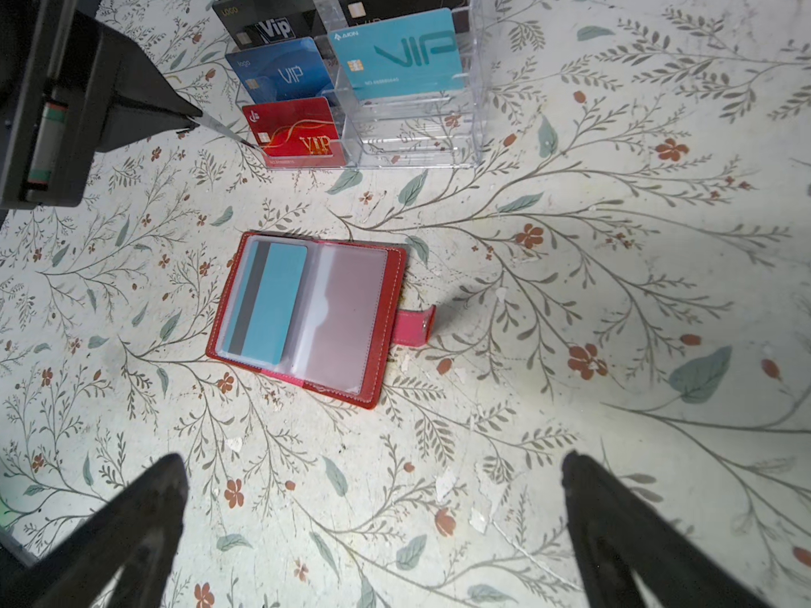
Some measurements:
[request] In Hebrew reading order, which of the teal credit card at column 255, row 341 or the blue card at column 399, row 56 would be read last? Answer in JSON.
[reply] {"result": "the teal credit card"}
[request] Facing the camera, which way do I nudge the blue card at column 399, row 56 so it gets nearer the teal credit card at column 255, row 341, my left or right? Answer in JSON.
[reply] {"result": "right"}
